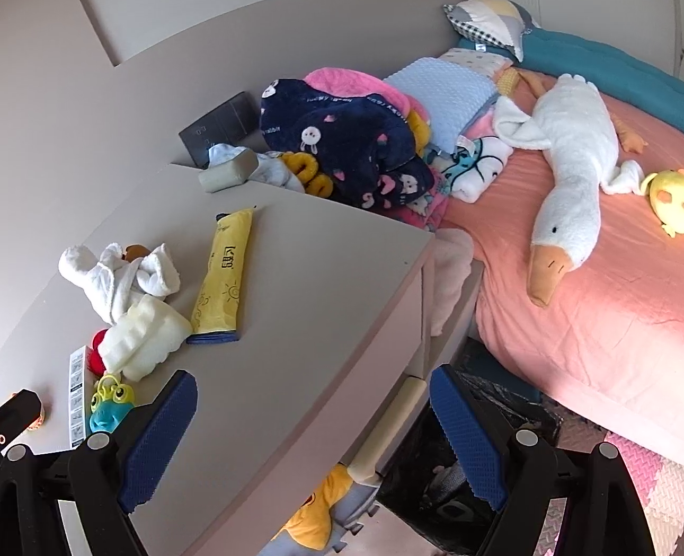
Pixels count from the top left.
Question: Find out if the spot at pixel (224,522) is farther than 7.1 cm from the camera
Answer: yep

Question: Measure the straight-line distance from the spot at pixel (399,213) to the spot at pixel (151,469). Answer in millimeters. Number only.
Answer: 537

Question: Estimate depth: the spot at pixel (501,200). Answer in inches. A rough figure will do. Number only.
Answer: 26

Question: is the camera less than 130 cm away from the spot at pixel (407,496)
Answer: yep

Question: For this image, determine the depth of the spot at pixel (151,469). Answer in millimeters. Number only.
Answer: 67

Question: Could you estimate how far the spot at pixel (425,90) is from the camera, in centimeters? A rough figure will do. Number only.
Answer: 71

